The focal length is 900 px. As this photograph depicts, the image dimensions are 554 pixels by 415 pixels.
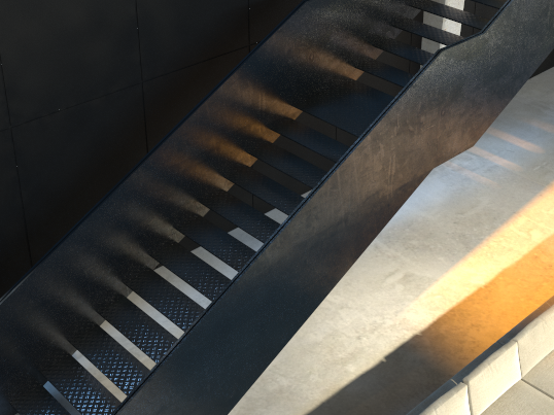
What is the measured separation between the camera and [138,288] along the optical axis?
8.67 meters

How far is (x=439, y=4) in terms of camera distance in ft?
33.1

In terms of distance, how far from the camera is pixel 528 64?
8900 millimetres

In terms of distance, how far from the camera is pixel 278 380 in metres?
8.78

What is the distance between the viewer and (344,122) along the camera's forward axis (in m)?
9.03

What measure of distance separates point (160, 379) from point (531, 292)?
15.1 feet

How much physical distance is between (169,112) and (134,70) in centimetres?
70

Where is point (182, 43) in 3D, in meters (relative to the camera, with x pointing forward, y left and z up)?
(9.16, 0.96, 1.67)

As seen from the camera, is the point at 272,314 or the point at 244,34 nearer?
the point at 272,314

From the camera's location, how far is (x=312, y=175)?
878cm

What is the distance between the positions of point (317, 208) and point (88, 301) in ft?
8.08

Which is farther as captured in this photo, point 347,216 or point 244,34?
point 244,34

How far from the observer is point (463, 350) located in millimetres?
9052

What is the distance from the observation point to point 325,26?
9196 mm

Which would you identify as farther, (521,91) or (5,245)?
(521,91)

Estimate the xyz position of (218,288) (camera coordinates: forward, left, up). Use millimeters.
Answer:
(8383, 519, -721)

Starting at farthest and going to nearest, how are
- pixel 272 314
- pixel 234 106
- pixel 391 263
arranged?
pixel 391 263, pixel 234 106, pixel 272 314

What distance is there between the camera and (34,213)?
28.9 feet

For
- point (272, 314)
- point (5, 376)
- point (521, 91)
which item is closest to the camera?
point (272, 314)

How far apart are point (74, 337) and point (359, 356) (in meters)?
2.70

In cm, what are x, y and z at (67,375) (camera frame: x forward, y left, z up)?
(843, 185, -147)

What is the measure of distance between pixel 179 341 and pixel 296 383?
208cm

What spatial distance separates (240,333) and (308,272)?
2.54 ft
